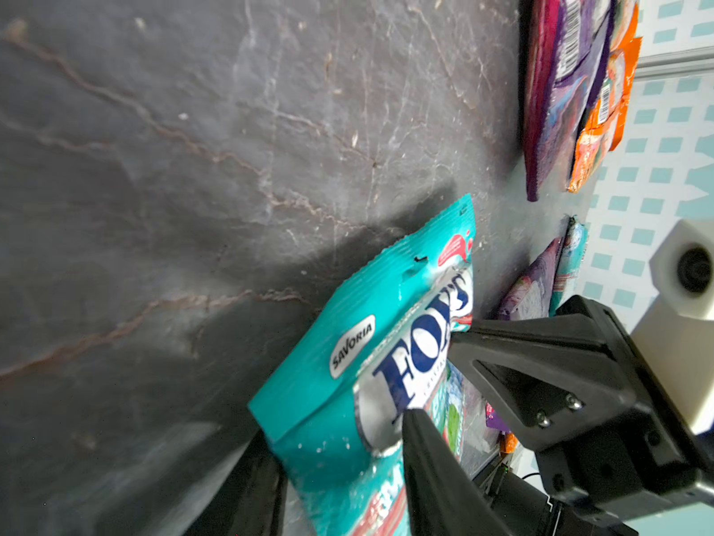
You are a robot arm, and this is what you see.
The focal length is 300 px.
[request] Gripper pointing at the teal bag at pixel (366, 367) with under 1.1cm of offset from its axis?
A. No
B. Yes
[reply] A.
